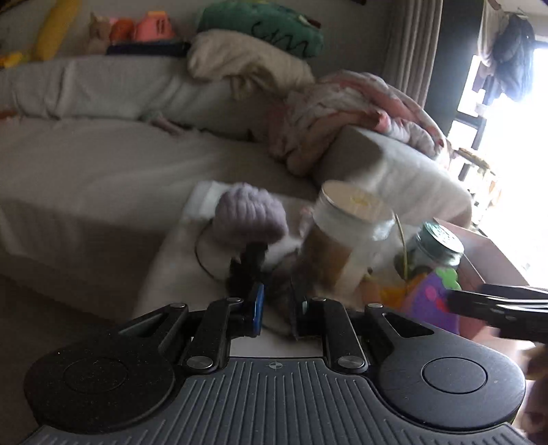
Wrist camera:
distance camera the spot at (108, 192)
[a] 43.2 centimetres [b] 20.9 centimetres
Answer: a
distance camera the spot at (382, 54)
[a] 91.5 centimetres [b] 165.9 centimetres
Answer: a
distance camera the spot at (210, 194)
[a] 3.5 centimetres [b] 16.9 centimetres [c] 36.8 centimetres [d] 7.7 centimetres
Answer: c
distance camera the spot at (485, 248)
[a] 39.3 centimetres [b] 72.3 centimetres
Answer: a
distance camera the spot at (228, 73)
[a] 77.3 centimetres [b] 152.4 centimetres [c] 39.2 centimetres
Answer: a
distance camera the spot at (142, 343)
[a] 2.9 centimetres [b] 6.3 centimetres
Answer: b
